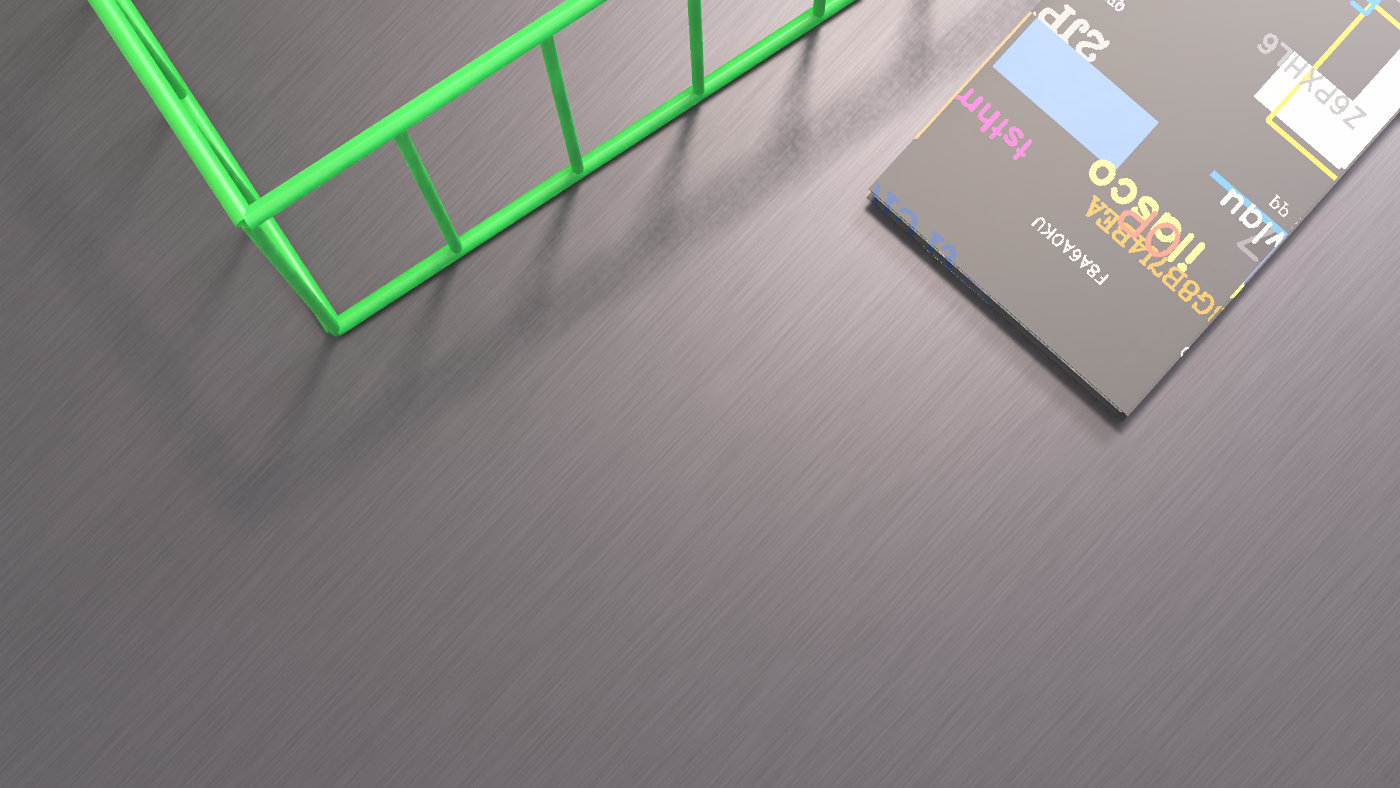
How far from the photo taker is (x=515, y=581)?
1.007 m

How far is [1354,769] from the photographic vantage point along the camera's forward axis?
3.263 ft

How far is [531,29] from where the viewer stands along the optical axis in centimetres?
83.5

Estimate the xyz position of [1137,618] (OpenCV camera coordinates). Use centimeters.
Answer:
(15.2, 7.8, 100.3)

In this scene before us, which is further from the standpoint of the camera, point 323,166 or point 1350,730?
point 1350,730

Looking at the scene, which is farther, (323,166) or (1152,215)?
(1152,215)

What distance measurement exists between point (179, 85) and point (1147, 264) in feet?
1.128

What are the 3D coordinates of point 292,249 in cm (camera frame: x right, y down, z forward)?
(-14.4, -5.1, 101.9)

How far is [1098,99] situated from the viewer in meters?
1.014

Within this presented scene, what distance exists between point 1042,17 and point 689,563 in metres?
0.229

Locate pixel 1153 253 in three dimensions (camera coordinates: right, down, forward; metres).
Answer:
(0.158, -0.049, 1.006)

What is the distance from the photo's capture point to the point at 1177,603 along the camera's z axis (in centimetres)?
100.4

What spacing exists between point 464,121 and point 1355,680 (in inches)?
14.51

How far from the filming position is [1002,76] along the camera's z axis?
3.332 feet

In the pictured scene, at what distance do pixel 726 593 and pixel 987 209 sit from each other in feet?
0.531

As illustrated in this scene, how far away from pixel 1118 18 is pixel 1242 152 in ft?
0.211

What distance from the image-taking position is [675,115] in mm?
1025

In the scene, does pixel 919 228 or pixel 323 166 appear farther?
pixel 919 228

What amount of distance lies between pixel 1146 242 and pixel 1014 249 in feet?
0.151

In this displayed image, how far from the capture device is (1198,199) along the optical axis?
1008 millimetres

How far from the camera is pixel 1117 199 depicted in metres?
1.009
